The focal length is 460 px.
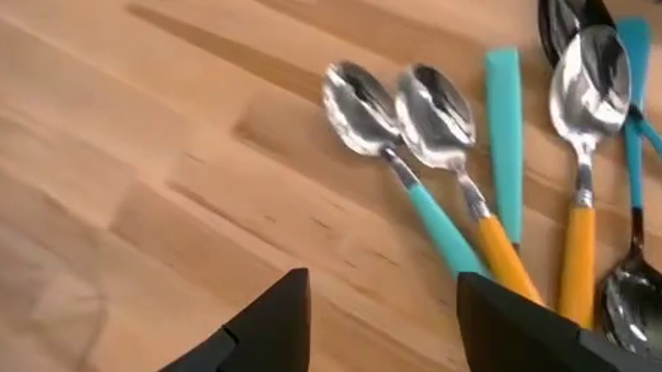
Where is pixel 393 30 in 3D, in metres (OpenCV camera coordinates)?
(0.038, -0.094, 0.280)

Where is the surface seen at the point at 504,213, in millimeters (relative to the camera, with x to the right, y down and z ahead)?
(94, 15, 241)

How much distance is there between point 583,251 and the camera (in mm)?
229

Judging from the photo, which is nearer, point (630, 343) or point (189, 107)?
point (630, 343)

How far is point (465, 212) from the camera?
0.833 feet

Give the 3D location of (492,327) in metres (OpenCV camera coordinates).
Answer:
(0.030, 0.026, 0.082)

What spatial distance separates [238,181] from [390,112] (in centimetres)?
10.1

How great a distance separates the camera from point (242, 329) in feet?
0.237

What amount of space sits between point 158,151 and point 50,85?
9.8 centimetres

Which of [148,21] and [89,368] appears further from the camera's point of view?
[148,21]

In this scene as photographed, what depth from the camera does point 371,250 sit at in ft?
0.853

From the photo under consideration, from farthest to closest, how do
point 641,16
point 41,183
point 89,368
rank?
point 41,183, point 89,368, point 641,16

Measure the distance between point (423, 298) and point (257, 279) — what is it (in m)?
0.098

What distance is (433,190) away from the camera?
0.851 ft

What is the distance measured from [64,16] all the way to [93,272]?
181mm

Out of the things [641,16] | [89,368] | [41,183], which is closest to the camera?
[641,16]

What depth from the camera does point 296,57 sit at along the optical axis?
0.951ft

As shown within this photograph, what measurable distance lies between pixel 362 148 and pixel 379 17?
85 mm

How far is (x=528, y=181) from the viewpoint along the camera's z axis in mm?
249

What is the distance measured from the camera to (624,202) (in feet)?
0.781

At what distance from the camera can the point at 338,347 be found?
0.254 m

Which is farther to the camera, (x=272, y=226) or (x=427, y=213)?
(x=272, y=226)

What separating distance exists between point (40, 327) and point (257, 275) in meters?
0.149
